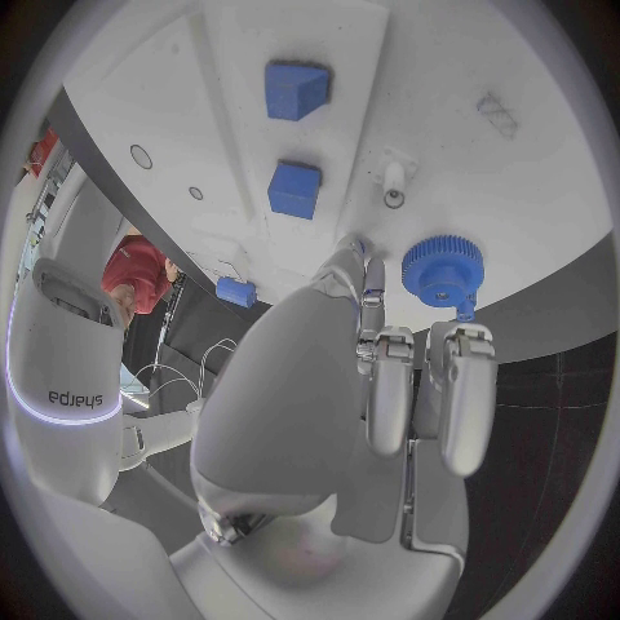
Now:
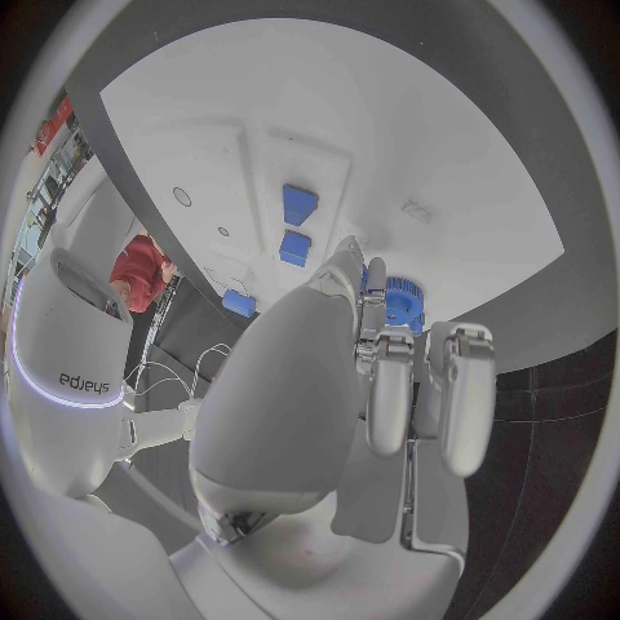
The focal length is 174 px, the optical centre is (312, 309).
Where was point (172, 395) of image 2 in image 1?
[183, 395]
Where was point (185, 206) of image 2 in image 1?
[146, 169]
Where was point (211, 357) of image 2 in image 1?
[216, 352]
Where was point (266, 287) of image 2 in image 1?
[265, 269]
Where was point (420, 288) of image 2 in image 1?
[479, 250]
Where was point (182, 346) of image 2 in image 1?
[192, 343]
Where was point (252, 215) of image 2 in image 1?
[226, 150]
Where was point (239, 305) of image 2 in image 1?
[236, 294]
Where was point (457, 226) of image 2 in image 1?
[542, 153]
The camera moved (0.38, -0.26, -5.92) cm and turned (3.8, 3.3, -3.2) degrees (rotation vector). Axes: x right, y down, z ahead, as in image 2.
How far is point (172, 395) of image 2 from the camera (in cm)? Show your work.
Match in image 1: (183, 395)
Lens distortion: too large to triangulate
Depth ≈ 99.7 cm
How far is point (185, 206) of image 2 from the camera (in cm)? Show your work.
Match in image 1: (146, 169)
Lens distortion: too large to triangulate
Depth ≈ 14.1 cm
